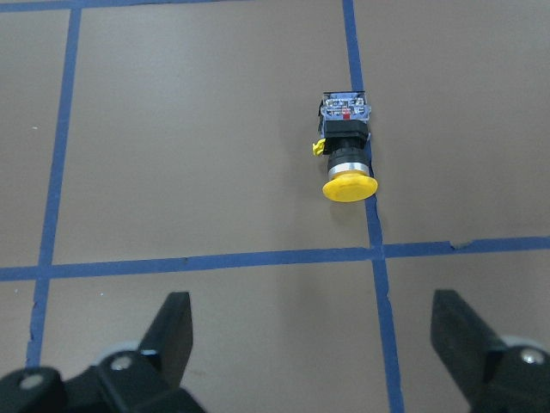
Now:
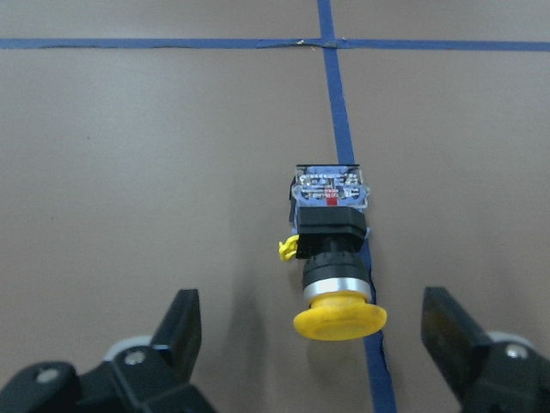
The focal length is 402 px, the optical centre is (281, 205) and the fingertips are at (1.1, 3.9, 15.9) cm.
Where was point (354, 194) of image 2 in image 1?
[361, 111]
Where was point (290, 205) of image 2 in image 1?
[319, 119]
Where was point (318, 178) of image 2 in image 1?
[337, 101]
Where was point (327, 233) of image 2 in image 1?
[343, 137]
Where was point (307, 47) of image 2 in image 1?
out of view
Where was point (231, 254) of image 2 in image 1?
[281, 152]
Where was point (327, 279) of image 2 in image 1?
[342, 164]
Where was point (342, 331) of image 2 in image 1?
[351, 194]
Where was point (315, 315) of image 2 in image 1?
[335, 183]
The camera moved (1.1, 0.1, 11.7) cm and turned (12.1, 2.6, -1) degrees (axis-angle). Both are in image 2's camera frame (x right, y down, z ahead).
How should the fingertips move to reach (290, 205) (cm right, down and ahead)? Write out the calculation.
Match in image 1: (319, 119)
Lens distortion: small, but there's too little parallax to triangulate reliably
Estimated depth ≈ 21.8 cm
Right of the camera = (x - centre x) · depth / focal length = (290 - 281) · 21.8 / 402 = 0.5 cm
Down from the camera = (y - centre y) · depth / focal length = (205 - 205) · 21.8 / 402 = 0.0 cm
From the fingertips = (right, down, depth) - fingertips = (0.5, 0.0, 21.8) - (1.1, 3.9, 15.9) = (-0.6, -3.9, 5.9) cm
Between the fingers? no
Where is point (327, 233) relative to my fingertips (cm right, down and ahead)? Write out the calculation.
Match in image 1: (343, 137)
Lens distortion: small
With the camera's turn undone = (343, 137) rotated by (-12.1, -2.6, 1) degrees = (324, 224)
Disparity in y = 224 - 233 = -9 px, too small to triangulate
Estimated depth ≈ 17.7 cm
Right of the camera = (x - centre x) · depth / focal length = (327 - 281) · 17.7 / 402 = 2.0 cm
Down from the camera = (y - centre y) · depth / focal length = (233 - 205) · 17.7 / 402 = 1.2 cm
From the fingertips = (right, down, depth) - fingertips = (2.0, 1.2, 17.7) - (1.1, 3.9, 15.9) = (0.9, -2.7, 1.8) cm
Between the fingers? no
